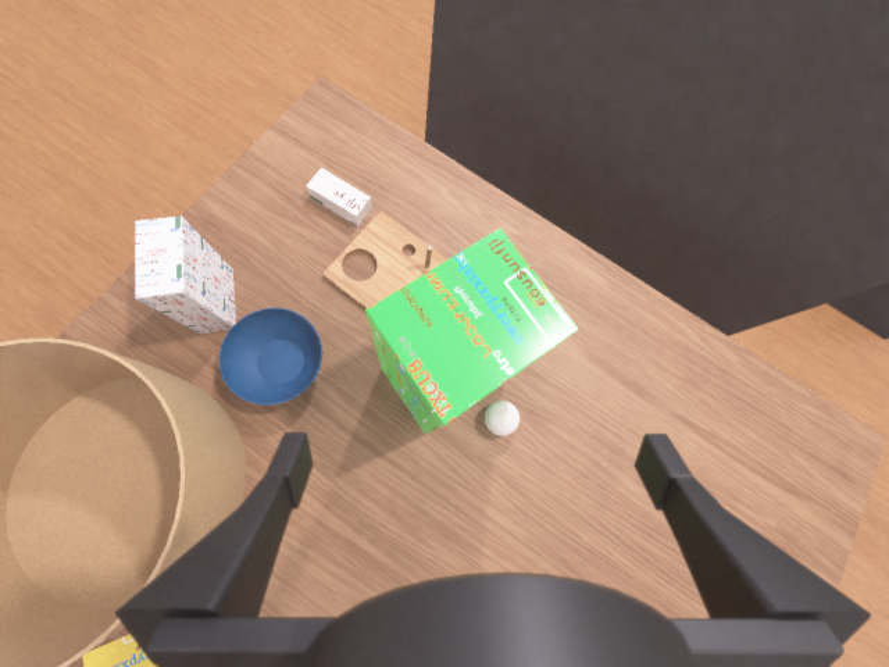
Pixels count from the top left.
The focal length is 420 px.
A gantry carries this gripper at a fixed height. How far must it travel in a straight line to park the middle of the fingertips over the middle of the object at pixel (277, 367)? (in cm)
19.4 centimeters.
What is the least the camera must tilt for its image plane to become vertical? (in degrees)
74 degrees.
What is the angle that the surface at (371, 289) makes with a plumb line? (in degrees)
90 degrees.
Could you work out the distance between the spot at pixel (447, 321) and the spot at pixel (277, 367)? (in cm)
28.8 centimeters.
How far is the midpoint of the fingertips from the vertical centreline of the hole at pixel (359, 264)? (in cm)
23.6 centimeters.
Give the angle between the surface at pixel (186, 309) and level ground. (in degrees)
90 degrees.
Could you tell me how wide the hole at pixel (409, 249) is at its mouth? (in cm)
1.7 centimeters.
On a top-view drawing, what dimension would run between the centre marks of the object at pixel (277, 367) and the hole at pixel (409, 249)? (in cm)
20.8 centimeters.
